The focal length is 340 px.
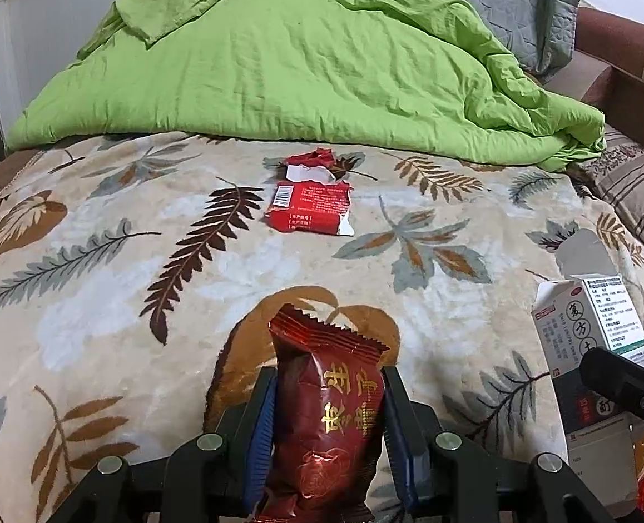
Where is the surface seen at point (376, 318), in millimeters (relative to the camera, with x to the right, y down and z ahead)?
(42, 44, 260)

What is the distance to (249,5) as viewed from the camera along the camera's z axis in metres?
0.518

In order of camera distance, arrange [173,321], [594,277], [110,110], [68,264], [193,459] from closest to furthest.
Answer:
[193,459]
[594,277]
[173,321]
[68,264]
[110,110]

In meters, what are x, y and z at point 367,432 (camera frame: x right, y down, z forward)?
(0.014, 0.051, 0.093)

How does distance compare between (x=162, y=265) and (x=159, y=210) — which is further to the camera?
(x=159, y=210)

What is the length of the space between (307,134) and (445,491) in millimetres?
538

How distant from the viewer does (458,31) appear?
619 mm

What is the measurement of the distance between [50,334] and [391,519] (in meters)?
0.276

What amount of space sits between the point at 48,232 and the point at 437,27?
0.832 m

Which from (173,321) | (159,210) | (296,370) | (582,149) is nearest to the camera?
(296,370)

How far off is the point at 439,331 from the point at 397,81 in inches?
21.07

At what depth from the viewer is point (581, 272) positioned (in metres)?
0.156

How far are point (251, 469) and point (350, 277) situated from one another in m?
0.236

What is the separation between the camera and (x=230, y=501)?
60mm

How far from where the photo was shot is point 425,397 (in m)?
0.206

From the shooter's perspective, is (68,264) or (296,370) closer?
(296,370)

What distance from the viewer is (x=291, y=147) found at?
0.524 metres

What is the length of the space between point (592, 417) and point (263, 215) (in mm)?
337

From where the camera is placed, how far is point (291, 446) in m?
0.087

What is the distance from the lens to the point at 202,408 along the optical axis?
0.606 ft

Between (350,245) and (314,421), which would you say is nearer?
(314,421)

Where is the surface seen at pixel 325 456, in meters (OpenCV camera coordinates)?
(0.001, 0.054, 0.084)

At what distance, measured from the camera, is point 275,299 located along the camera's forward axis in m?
0.268
